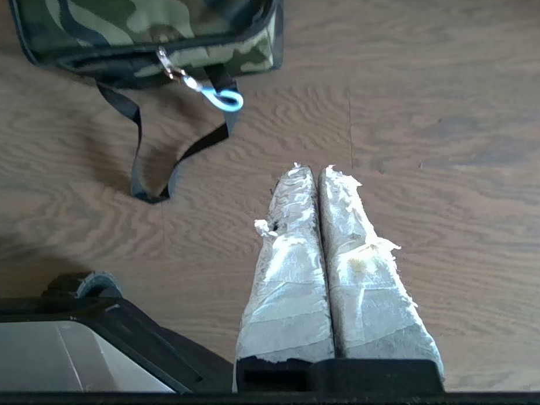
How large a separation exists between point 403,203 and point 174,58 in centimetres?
37.9

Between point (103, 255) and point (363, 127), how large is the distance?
46.4cm

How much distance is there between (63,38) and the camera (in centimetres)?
44.6

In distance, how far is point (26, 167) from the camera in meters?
0.631

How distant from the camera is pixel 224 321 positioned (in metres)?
0.602

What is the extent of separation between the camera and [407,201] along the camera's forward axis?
0.563 m

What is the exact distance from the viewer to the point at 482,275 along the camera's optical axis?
1.816 ft

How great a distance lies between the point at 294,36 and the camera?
0.579 m

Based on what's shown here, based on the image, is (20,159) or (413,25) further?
(20,159)

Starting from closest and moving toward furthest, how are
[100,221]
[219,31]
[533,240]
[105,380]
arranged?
[105,380], [219,31], [533,240], [100,221]

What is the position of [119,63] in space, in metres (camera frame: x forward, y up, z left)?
(0.460, 0.168, 0.182)

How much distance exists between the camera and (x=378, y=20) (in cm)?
56.3

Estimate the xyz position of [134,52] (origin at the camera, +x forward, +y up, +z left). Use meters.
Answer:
(0.442, 0.175, 0.158)

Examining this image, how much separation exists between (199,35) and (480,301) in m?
0.540

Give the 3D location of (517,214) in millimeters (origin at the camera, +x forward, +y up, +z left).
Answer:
(545, -17, -371)

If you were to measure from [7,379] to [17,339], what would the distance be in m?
0.044

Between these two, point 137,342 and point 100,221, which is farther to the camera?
point 100,221

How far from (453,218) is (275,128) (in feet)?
0.998

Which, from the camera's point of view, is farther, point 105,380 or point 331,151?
point 331,151

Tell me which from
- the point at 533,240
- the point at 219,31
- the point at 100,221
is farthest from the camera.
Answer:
the point at 100,221

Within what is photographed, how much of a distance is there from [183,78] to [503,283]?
544 millimetres

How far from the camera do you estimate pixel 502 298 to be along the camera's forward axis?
551 mm

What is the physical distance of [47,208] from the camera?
629 mm
